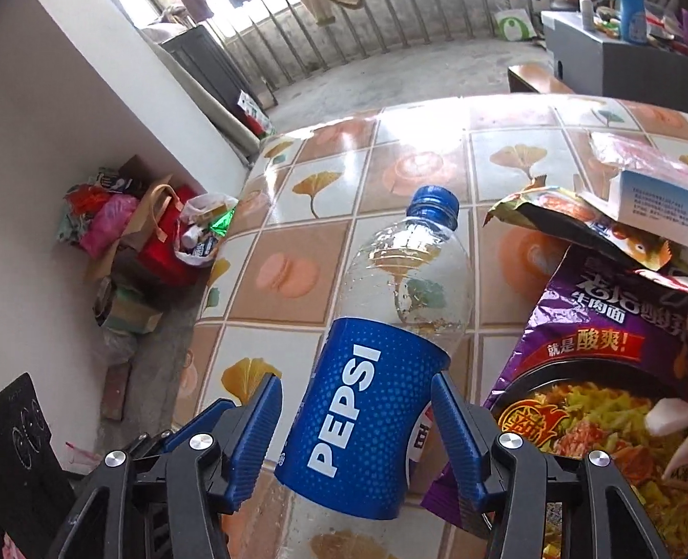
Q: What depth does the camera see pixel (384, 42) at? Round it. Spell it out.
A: one hundred sixty-three centimetres
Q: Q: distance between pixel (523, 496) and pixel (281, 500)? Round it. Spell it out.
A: fifteen centimetres
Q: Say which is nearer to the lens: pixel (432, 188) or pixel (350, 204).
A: pixel (432, 188)
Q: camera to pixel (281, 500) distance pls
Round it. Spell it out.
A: fifteen centimetres
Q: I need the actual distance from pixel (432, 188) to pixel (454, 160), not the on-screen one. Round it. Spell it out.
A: ten centimetres
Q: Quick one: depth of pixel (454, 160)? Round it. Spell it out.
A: twenty-four centimetres
